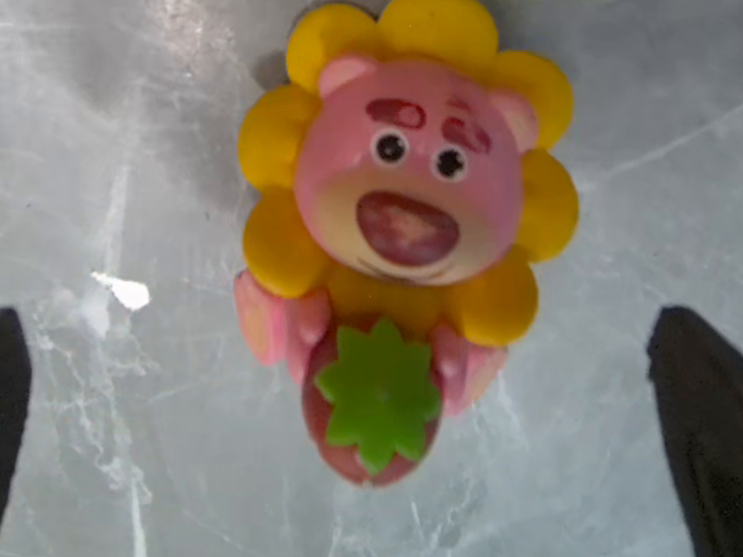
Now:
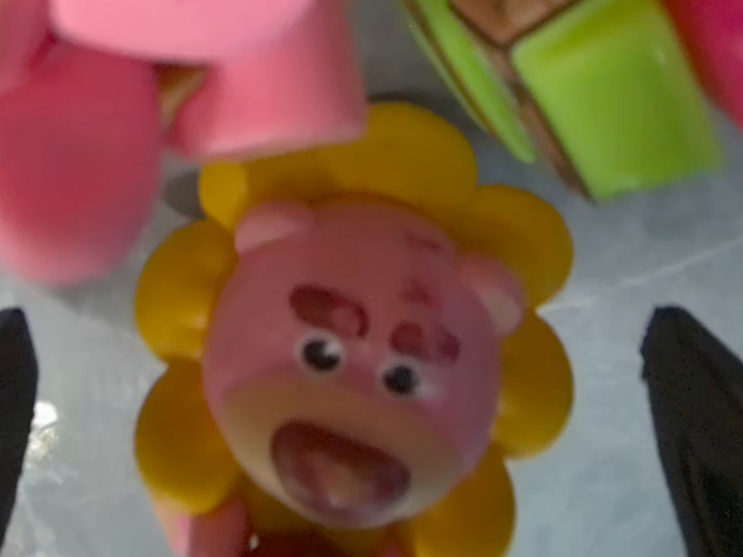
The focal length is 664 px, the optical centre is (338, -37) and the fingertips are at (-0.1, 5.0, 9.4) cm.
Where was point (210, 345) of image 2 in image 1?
[299, 169]
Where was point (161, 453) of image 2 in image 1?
[266, 250]
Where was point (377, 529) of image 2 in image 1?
[435, 288]
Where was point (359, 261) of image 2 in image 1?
[415, 84]
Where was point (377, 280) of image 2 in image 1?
[430, 94]
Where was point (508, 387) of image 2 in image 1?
[528, 204]
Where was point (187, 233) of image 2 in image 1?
[276, 94]
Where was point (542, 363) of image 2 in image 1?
[553, 184]
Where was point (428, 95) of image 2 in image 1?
out of view
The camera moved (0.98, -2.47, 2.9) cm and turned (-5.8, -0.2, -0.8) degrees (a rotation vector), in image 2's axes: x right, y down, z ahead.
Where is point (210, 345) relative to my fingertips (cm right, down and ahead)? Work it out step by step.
In image 1: (299, 169)
Lens distortion: small
With the camera's turn undone = (299, 169) rotated by (5.8, 0.2, 0.8) degrees = (300, 97)
Disparity in y = 97 - 345 = -248 px
Pixels from centre = 97 - (-37) = 134 px
Depth = (focal length * move down - pixels from centre * move ahead) / disparity = (664 * (-2.47) - 134 * 2.9) / (-248) = (-1640.08 - 388.6) / (-248) = -2028.68 / (-248) = 8.2 cm
Right of the camera ~ -1.6 cm
Down from the camera ~ 4.4 cm
Offset = (right, down, depth) - fingertips = (-1.6, 4.4, 8.2) - (-0.1, 5.0, 9.4) = (-1.5, -0.6, -1.2) cm
Between the fingers? maybe
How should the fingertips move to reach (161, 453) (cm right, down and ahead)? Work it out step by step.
In image 1: (266, 250)
Lens distortion: small
With the camera's turn undone = (266, 250) rotated by (5.8, 0.2, 0.8) degrees = (268, 172)
Disparity in y = 172 - 453 = -281 px
Pixels from centre = 172 - (-37) = 209 px
Depth = (focal length * move down - pixels from centre * move ahead) / disparity = (664 * (-2.47) - 209 * 2.9) / (-281) = (-1640.08 - 606.1) / (-281) = -2246.18 / (-281) = 8.0 cm
Right of the camera ~ -2.1 cm
Down from the camera ~ 5.6 cm
Offset = (right, down, depth) - fingertips = (-2.1, 5.6, 8.0) - (-0.1, 5.0, 9.4) = (-2.0, 0.6, -1.4) cm
Between the fingers? maybe
